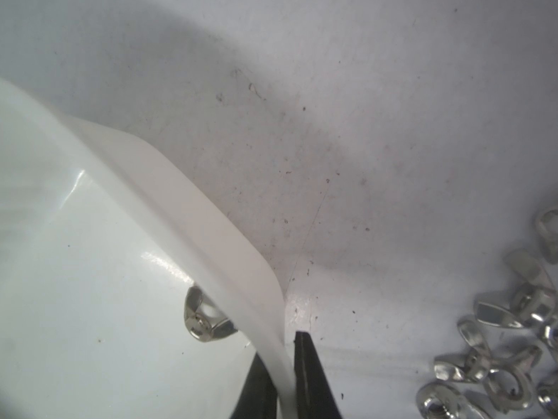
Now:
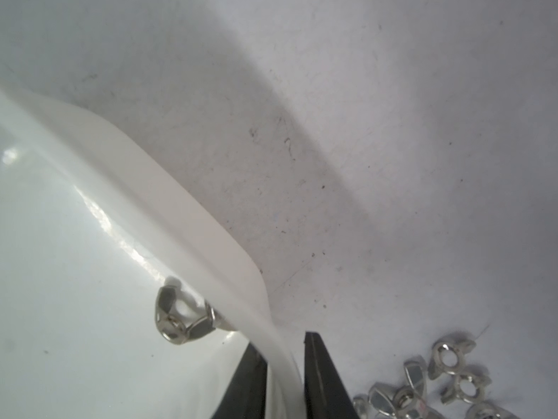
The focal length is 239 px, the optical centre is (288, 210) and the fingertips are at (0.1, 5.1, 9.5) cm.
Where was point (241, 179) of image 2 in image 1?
[229, 144]
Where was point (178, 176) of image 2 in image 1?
[180, 169]
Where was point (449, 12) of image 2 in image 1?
out of view
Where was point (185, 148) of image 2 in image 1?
[175, 143]
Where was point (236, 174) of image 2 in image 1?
[223, 141]
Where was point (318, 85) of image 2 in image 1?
[253, 18]
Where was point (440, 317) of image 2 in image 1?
[535, 185]
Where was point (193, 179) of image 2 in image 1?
[193, 166]
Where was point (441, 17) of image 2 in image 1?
out of view
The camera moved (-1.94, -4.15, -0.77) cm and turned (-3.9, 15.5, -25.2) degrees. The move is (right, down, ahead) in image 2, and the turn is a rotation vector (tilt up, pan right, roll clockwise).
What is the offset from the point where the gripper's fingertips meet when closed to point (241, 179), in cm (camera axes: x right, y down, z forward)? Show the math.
Same point in image 1: (229, 144)
Lens distortion: small
Without the rotation = (229, 144) rotated by (3.9, -15.5, 25.2) degrees = (197, 83)
Shift in y = 83 - 179 = -96 px
Pixels from centre = 83 - 210 = -127 px
Depth = (focal length * move down - pixels from centre * move ahead) / shift = (239 * (-4.15) - (-127) * (-0.77)) / (-96) = (-991.85 - 97.79) / (-96) = -1089.64 / (-96) = 11.4 cm
Right of the camera = (x - centre x) * depth / focal length = (241 - 288) * 11.4 / 239 = -2.2 cm
Down from the camera = (y - centre y) * depth / focal length = (179 - 210) * 11.4 / 239 = -1.5 cm
Offset = (right, down, depth) - fingertips = (-2.2, -1.5, 11.4) - (0.1, 5.1, 9.5) = (-2.3, -6.6, 1.9) cm
Between the fingers? no
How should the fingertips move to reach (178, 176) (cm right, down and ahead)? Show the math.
Same point in image 1: (180, 169)
Lens distortion: small
Without the rotation = (180, 169) rotated by (3.9, -15.5, 25.2) degrees = (127, 78)
Shift in y = 78 - 176 = -98 px
Pixels from centre = 78 - 210 = -132 px
Depth = (focal length * move down - pixels from centre * move ahead) / shift = (239 * (-4.15) - (-132) * (-0.77)) / (-98) = (-991.85 - 101.64) / (-98) = -1093.49 / (-98) = 11.2 cm
Right of the camera = (x - centre x) * depth / focal length = (178 - 288) * 11.2 / 239 = -5.2 cm
Down from the camera = (y - centre y) * depth / focal length = (176 - 210) * 11.2 / 239 = -1.6 cm
Offset = (right, down, depth) - fingertips = (-5.2, -1.6, 11.2) - (0.1, 5.1, 9.5) = (-5.3, -6.7, 1.7) cm
Between the fingers? no
